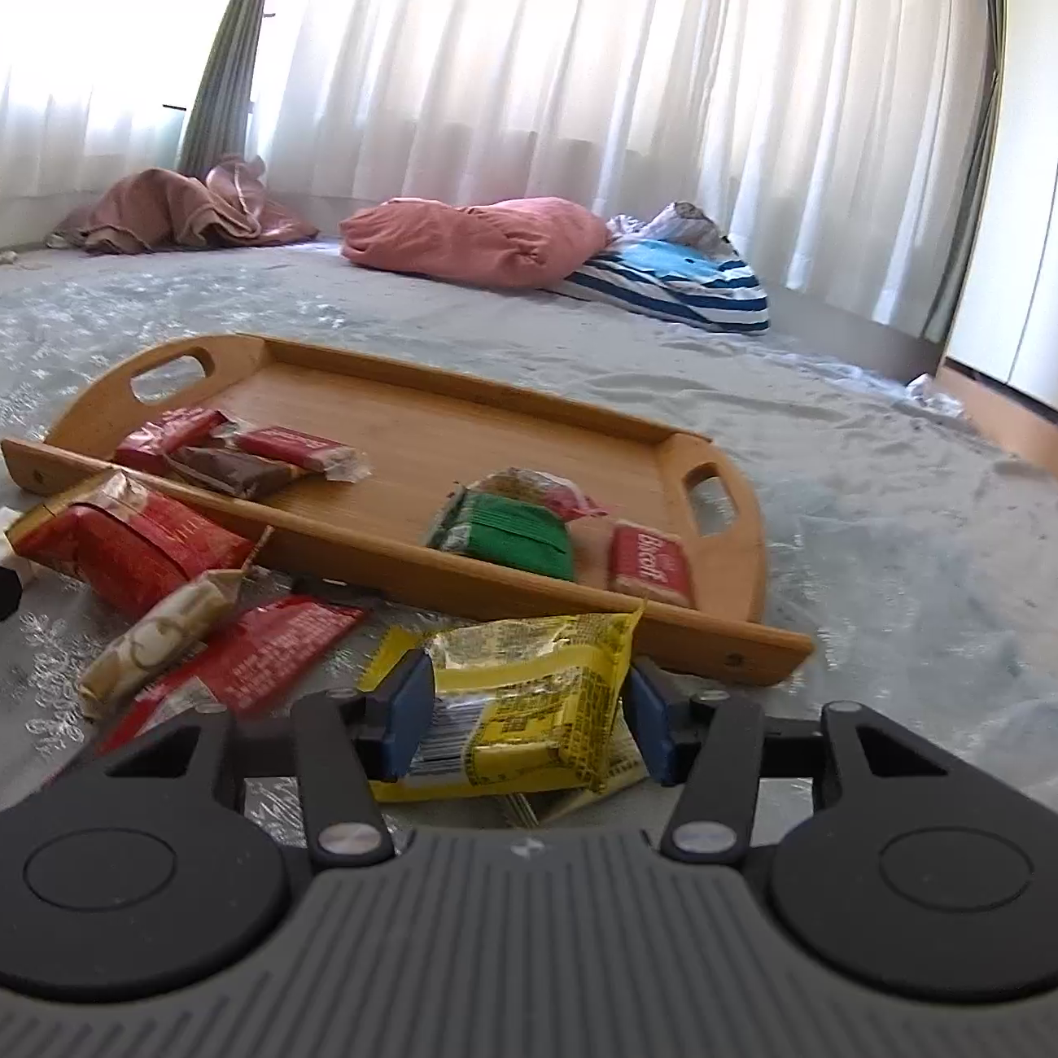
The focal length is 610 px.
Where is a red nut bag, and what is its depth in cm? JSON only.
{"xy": [114, 534], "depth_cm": 16.1}
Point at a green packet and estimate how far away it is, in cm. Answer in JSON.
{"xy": [503, 531], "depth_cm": 23.4}
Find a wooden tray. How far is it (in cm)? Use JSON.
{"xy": [430, 431], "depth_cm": 36.8}
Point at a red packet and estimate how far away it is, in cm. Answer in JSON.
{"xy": [259, 655], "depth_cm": 15.5}
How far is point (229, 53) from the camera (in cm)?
123.2
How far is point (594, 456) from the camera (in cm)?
39.0
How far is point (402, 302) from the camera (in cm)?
81.3
